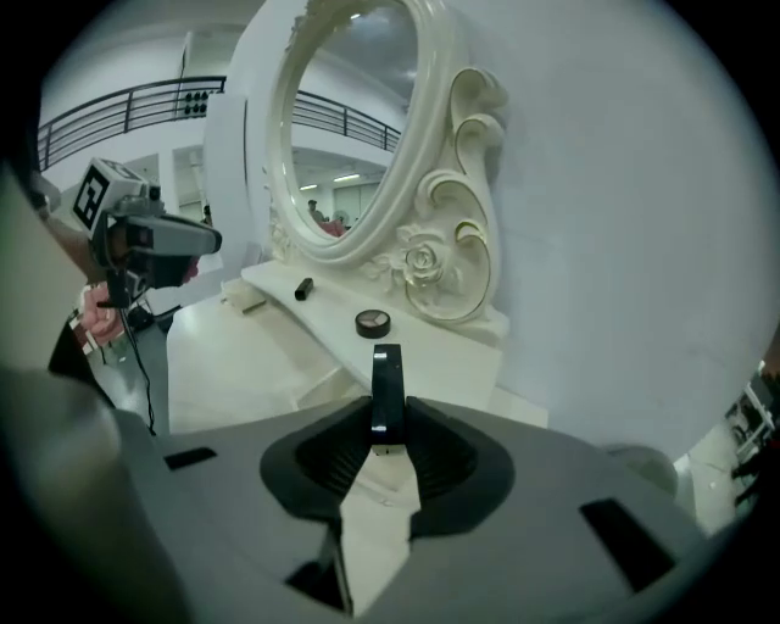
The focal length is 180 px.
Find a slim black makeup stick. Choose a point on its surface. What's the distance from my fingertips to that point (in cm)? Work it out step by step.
Where the fingertips would meet: pixel (378, 396), depth ≈ 10.7 cm
Slim black makeup stick: pixel (386, 389), depth ≈ 11.1 cm
Ahead = object depth − fingertip depth = 11.1 − 10.7 = 0.4 cm
Right of the fingertips ≈ 0.5 cm
Down from the fingertips ≈ -0.3 cm
Straight-line distance = √(ahead² + right² + down²) = √(0.4² + 0.5² + (-0.3)²) = 0.7 cm
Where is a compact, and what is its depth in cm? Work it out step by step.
Position in the image: (374, 323)
Edge pixels: (356, 324), (389, 324)
Size in pixels = 389 − 356 = 33 px
True size ≈ 4.4 cm
Distance from the camera = focal length × true size / size in pixels = 180 × 4.4 / 33 = 24.0 cm
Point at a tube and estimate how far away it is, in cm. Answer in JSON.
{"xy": [302, 289], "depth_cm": 33.3}
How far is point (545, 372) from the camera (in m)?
0.209
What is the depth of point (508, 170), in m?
0.160
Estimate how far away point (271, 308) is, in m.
0.482
